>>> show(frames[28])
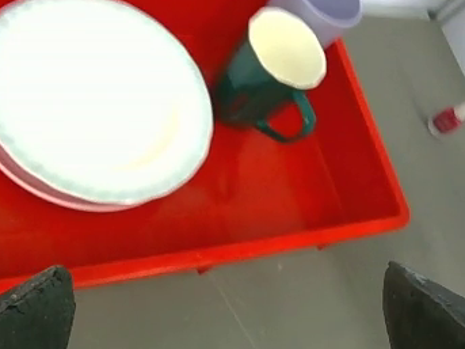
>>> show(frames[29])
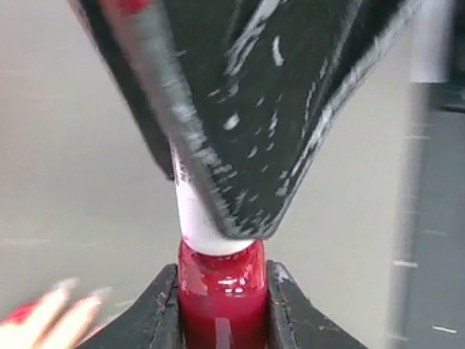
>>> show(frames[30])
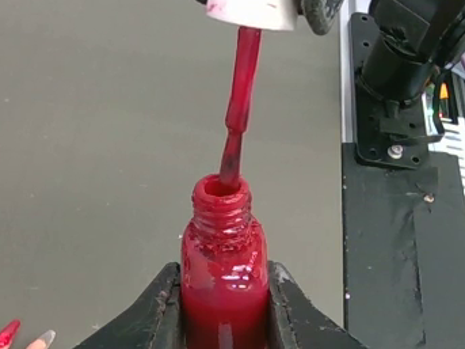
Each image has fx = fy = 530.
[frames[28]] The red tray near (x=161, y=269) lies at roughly 389 millimetres from the camera.
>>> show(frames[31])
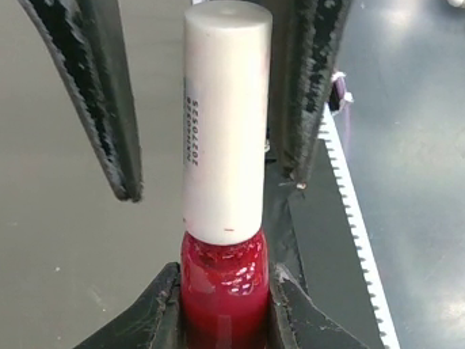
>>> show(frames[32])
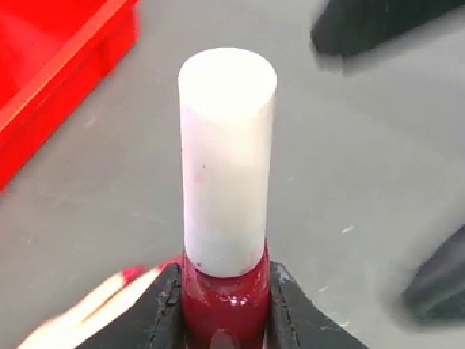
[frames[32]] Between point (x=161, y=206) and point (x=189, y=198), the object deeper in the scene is point (x=161, y=206).
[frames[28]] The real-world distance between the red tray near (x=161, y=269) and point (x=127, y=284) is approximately 78 millimetres.
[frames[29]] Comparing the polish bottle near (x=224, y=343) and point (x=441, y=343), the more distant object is point (x=441, y=343).
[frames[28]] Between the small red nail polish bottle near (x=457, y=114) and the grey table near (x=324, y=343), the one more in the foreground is the grey table.
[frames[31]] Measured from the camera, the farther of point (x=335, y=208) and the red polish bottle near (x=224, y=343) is point (x=335, y=208).
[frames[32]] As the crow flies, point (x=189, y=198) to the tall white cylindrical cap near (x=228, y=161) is 14 millimetres.
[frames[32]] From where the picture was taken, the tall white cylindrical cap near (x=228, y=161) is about 82 millimetres away.
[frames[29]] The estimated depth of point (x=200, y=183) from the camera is 85 millimetres.
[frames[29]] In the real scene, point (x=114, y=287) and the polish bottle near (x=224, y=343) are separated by 287 millimetres, point to point.
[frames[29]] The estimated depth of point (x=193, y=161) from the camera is 82 millimetres.
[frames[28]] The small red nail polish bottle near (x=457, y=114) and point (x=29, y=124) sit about 569 millimetres from each other.
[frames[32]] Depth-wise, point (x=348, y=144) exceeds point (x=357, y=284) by 65 millimetres.
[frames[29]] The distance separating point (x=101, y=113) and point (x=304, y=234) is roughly 191 millimetres.
